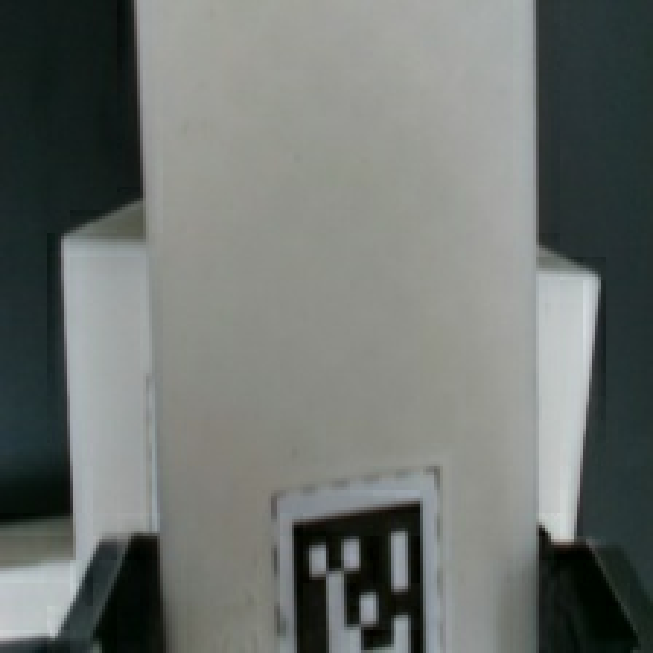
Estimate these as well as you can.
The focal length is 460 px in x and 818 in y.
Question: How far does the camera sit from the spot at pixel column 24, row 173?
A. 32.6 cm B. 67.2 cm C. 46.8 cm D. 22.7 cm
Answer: D.

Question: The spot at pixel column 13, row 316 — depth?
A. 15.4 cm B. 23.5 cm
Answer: B.

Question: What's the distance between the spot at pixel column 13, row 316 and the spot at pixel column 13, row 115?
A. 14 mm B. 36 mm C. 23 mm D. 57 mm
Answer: D.

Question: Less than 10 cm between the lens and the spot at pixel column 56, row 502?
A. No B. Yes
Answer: A.

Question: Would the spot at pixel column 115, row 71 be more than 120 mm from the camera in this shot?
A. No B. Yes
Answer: B.

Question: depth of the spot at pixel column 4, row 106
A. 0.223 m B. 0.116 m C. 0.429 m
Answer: A.

